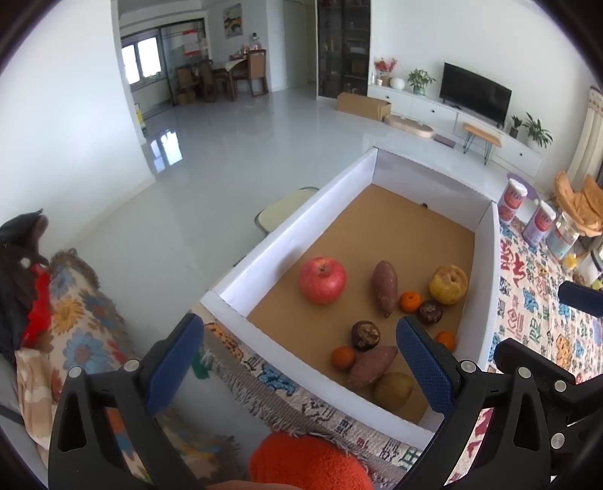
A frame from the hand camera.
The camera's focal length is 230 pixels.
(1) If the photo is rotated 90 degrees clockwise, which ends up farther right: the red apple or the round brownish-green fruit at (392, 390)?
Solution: The red apple.
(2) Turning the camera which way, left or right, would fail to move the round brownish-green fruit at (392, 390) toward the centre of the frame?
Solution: Left.
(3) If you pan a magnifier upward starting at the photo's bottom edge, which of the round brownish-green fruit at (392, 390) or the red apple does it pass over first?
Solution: The round brownish-green fruit.
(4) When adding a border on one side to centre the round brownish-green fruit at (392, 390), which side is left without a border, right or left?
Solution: Left.
